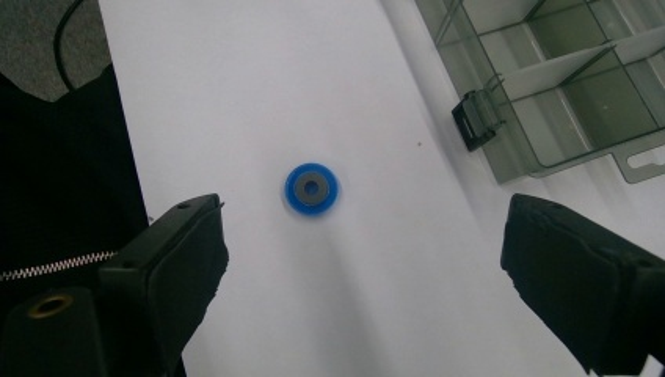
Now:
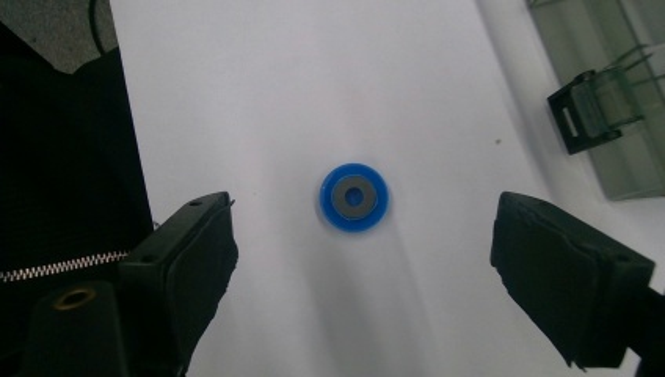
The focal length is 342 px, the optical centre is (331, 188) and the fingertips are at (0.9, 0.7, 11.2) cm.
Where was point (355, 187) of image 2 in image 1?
[312, 181]
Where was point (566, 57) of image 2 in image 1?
[465, 83]
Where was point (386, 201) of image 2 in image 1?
[336, 191]
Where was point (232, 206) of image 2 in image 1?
[222, 208]
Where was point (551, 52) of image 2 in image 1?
[454, 79]
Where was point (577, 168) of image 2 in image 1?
[477, 162]
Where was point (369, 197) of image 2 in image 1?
[323, 188]
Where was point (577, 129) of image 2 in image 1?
[472, 132]
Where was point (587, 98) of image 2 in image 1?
[471, 109]
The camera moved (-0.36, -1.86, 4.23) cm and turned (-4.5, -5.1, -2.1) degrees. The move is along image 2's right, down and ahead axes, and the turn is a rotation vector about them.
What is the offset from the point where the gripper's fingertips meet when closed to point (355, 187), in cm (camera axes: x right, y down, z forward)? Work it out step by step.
Same point in image 1: (312, 181)
Lens distortion: small
Corrected for the turn = (312, 181) rotated by (4.5, 5.1, 2.1) degrees = (343, 154)
Shift in y = 154 - 187 = -33 px
Pixels from centre = 154 - 188 = -34 px
Depth = (focal length · move down - pixels from centre · move ahead) / shift = (342 · (-1.86) - (-34) · 4.23) / (-33) = (-636.12 - (-143.82)) / (-33) = -492.3 / (-33) = 14.9 cm
Right of the camera = (x - centre x) · depth / focal length = (355 - 331) · 14.9 / 342 = 1.0 cm
Down from the camera = (y - centre y) · depth / focal length = (187 - 188) · 14.9 / 342 = 0.0 cm
Offset = (right, down, depth) - fingertips = (1.0, 0.0, 14.9) - (0.9, 0.7, 11.2) = (0.1, -0.7, 3.7) cm
Between the fingers? no
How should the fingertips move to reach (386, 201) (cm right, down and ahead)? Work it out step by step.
Same point in image 1: (336, 191)
Lens distortion: small
Corrected for the turn = (336, 191) rotated by (4.5, 5.1, 2.1) degrees = (367, 165)
Shift in y = 165 - 201 = -36 px
Pixels from centre = 165 - 188 = -23 px
Depth = (focal length · move down - pixels from centre · move ahead) / shift = (342 · (-1.86) - (-23) · 4.23) / (-36) = (-636.12 - (-97.29)) / (-36) = -538.83 / (-36) = 15.0 cm
Right of the camera = (x - centre x) · depth / focal length = (386 - 331) · 15.0 / 342 = 2.4 cm
Down from the camera = (y - centre y) · depth / focal length = (201 - 188) · 15.0 / 342 = 0.6 cm
Offset = (right, down, depth) - fingertips = (2.4, 0.6, 15.0) - (0.9, 0.7, 11.2) = (1.5, -0.1, 3.8) cm
Between the fingers? no
